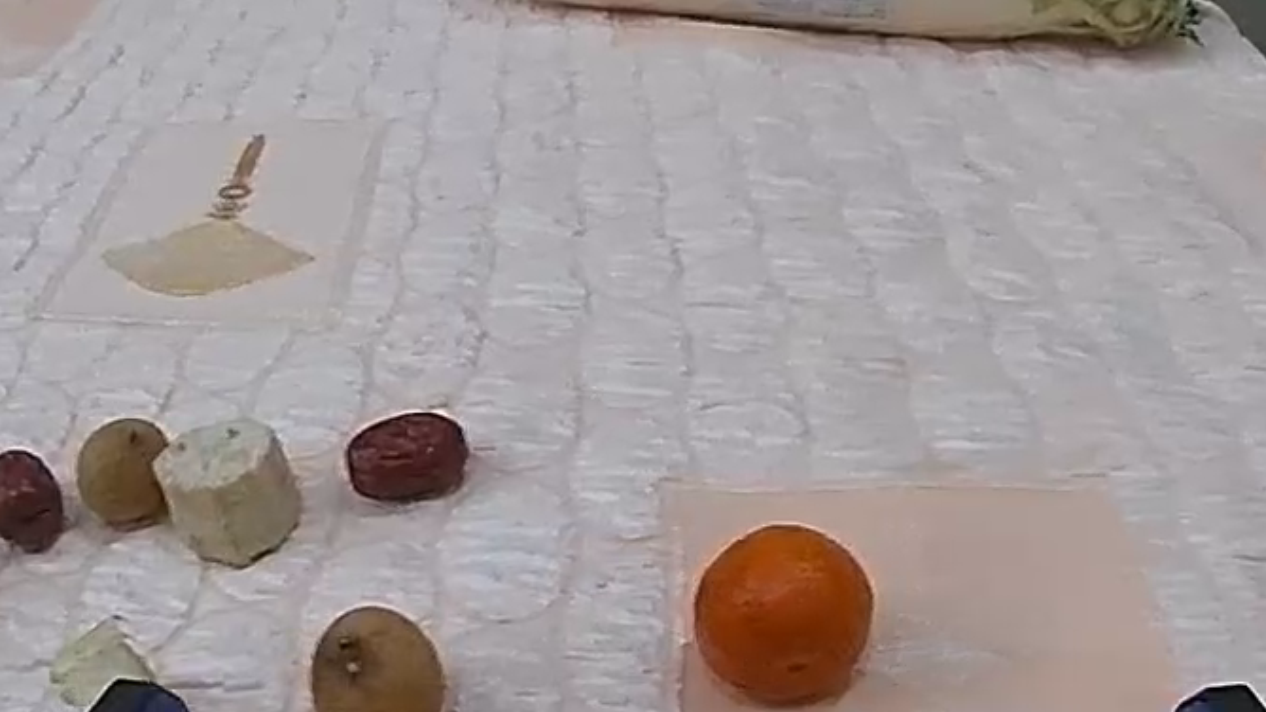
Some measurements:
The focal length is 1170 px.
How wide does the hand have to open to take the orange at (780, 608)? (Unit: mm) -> 33 millimeters
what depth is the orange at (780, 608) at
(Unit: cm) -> 20.9 centimeters
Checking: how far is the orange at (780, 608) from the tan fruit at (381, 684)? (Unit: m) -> 0.075 meters
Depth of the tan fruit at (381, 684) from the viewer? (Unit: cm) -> 20.5 centimeters
